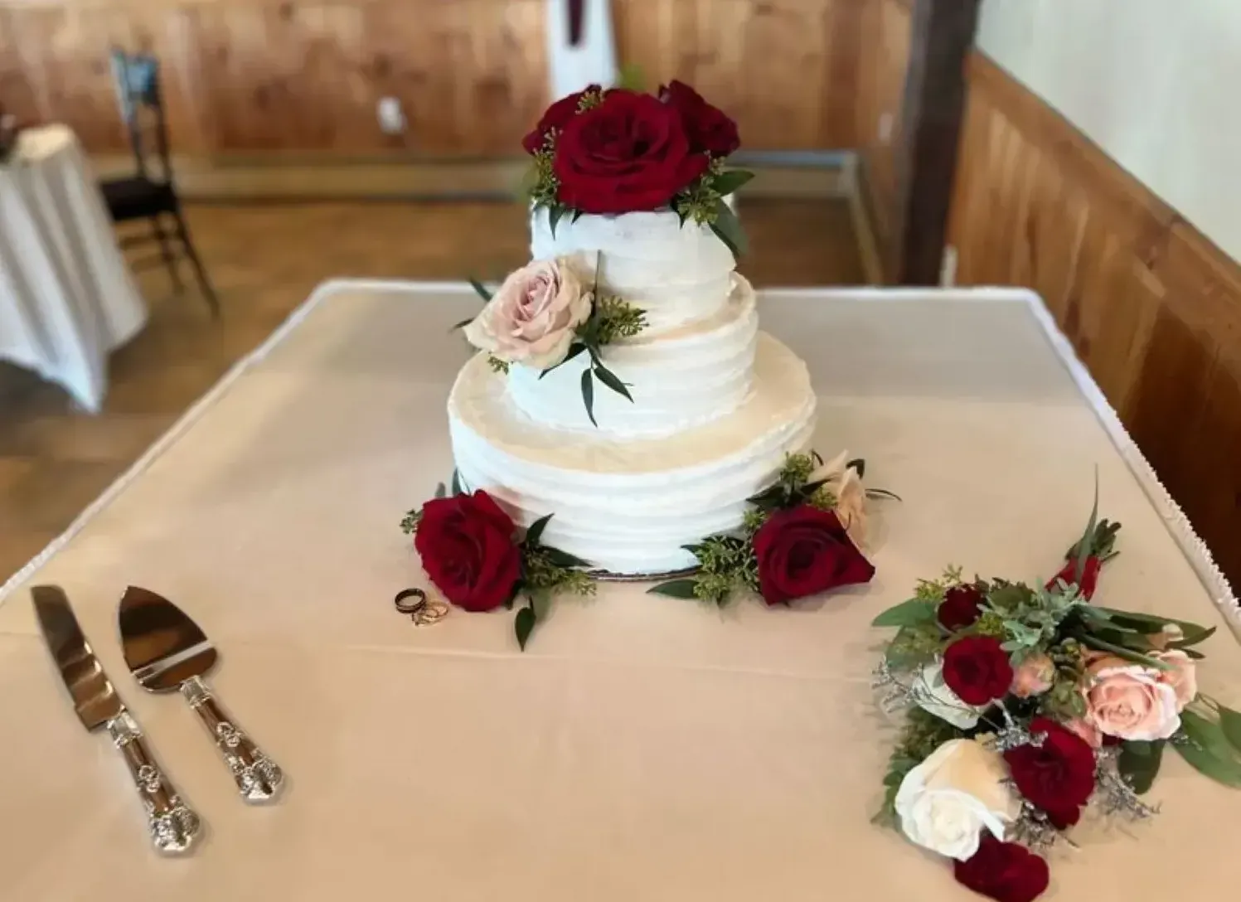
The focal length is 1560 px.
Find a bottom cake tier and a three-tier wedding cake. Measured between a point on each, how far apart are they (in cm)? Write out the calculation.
Bottom cake tier: at (632, 474), depth ~ 111.2 cm
Three-tier wedding cake: at (627, 344), depth ~ 112.5 cm
Gap in the image plane ~ 9.4 cm
Depth gap = 112.5 - 111.2 = 1.3 cm
Total distance = sqrt(gap in the image plane**2 + depth gap**2) = sqrt(9.4**2 + 1.3**2) = 9.5 cm
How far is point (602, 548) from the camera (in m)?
1.16
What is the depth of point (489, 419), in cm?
118.9
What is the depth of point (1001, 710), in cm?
97.1
